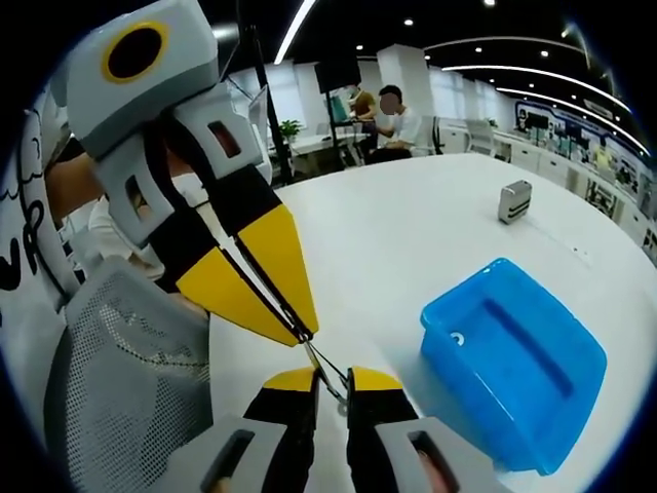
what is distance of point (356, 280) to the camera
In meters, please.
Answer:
The z-distance from the camera to point (356, 280) is 0.271 m.
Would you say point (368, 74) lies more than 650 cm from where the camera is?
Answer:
nope
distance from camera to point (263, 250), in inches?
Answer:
The z-distance from the camera to point (263, 250) is 2.9 in.
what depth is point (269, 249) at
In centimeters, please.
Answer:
The estimated depth of point (269, 249) from the camera is 7.4 cm.
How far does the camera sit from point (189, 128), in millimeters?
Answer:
From the lens, point (189, 128) is about 62 mm away.
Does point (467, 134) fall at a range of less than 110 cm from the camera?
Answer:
nope
